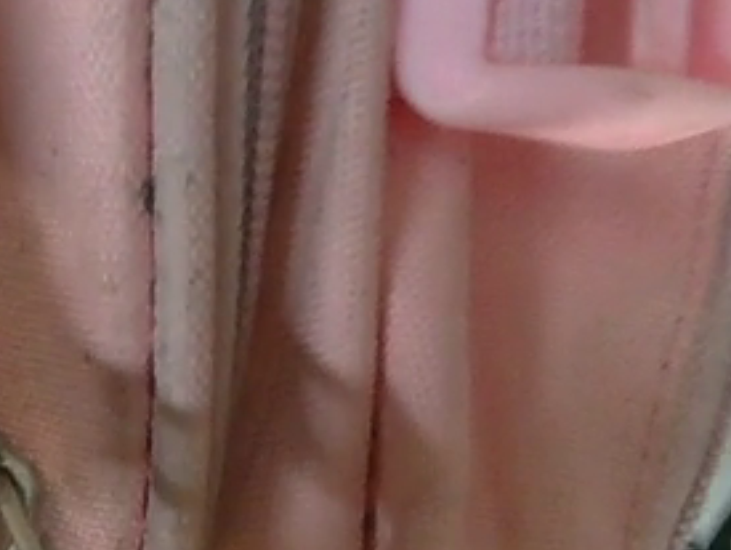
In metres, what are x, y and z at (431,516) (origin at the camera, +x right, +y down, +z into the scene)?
(0.007, 0.025, 0.109)

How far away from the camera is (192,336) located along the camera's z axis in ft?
0.321

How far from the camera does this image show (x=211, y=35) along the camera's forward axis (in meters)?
0.094

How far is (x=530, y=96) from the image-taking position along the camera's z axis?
0.098m

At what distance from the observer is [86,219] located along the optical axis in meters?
0.098

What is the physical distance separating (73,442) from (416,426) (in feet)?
0.113

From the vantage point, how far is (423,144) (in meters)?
0.106

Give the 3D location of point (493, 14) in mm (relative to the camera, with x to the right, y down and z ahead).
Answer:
(11, -22, 98)

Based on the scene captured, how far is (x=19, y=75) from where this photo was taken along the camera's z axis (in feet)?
0.315

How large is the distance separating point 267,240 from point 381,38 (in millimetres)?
21

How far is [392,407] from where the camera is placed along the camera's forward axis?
107mm

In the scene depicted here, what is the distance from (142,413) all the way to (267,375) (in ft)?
0.044

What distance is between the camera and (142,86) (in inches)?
3.77

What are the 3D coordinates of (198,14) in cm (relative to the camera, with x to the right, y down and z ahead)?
(-1.5, -2.2, 9.3)

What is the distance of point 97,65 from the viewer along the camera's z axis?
0.095 metres
